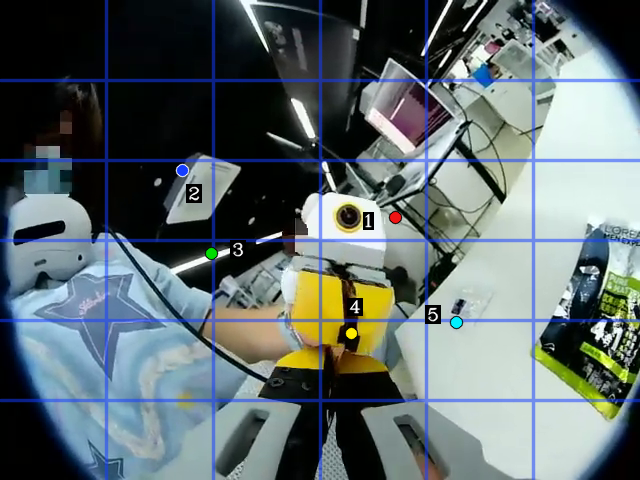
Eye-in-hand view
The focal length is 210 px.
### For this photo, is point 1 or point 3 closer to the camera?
Point 1.

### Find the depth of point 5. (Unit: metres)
~0.218 metres.

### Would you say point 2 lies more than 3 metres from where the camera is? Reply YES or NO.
NO.

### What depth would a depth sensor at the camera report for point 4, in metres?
~0.081 metres.

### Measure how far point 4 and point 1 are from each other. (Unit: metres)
~1.596 metres.

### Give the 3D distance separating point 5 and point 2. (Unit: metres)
~2.552 metres.

